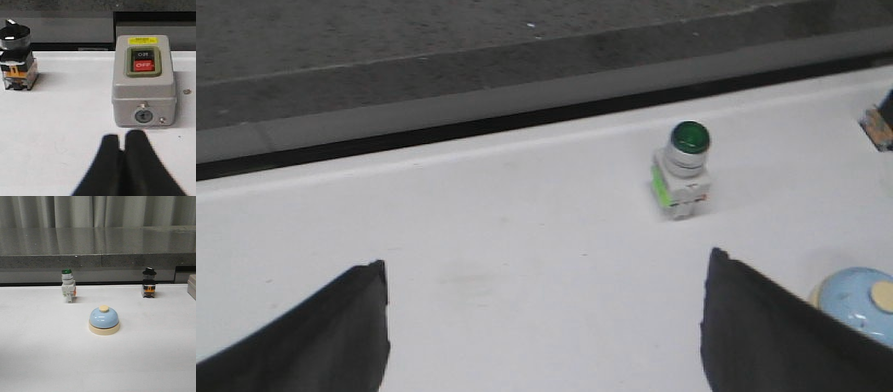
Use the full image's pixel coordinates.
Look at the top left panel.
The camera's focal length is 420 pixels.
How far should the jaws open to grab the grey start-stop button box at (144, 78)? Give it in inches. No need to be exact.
2 in
